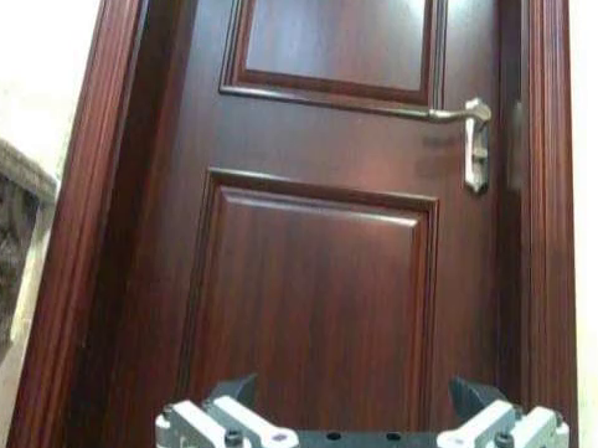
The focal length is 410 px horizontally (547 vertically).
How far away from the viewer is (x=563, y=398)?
55.0cm

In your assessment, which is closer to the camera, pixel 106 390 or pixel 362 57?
pixel 106 390

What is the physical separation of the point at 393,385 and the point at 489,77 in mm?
504

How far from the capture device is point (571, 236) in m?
0.600

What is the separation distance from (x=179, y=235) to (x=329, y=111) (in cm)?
34.5

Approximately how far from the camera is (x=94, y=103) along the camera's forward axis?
73.6 centimetres

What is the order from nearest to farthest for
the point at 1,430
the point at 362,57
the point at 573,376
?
the point at 573,376 < the point at 1,430 < the point at 362,57

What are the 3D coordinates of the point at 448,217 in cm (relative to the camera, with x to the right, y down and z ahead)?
(28.7, -0.9, 75.0)

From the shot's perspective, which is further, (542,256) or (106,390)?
(106,390)

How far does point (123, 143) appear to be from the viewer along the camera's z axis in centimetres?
74.0

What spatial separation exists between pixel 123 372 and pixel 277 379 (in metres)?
0.275

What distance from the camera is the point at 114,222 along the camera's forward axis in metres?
0.723

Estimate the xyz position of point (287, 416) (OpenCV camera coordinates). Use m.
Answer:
(-0.019, 0.255, 0.706)

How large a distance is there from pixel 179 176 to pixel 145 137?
0.080 metres

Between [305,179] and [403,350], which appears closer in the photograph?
[403,350]

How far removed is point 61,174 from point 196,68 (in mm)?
299

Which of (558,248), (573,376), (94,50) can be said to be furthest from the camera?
(94,50)

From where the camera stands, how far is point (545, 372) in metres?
0.565

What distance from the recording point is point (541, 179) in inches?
24.91

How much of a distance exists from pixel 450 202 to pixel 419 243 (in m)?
0.087

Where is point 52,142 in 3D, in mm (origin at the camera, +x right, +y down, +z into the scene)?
(-420, -104, 740)

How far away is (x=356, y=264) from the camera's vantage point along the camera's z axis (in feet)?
2.464

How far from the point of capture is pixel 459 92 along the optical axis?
31.67 inches
